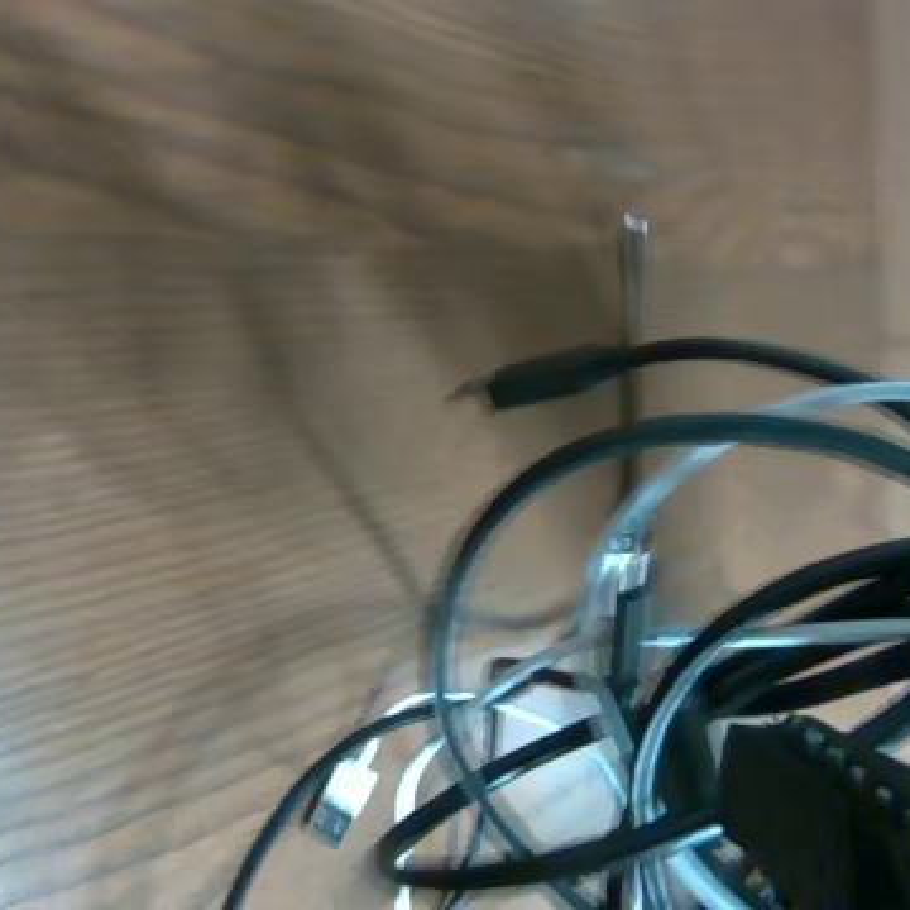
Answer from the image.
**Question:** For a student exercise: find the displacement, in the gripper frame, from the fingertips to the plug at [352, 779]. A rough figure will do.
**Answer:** 0 cm right, 15 cm down and 14 cm forward

